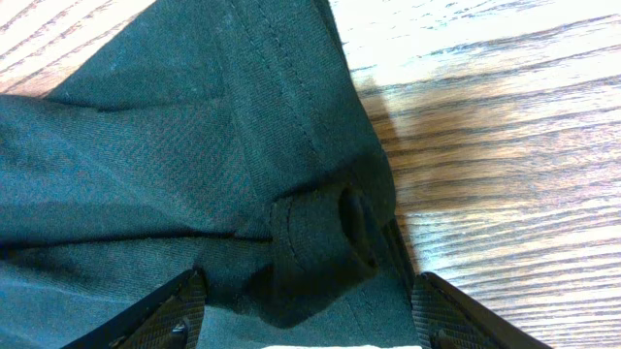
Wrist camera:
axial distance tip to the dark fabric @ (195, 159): 38 millimetres
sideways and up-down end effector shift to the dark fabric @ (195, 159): 43 millimetres to the left / 26 millimetres up
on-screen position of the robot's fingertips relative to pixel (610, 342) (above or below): above
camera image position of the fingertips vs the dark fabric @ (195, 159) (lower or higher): lower
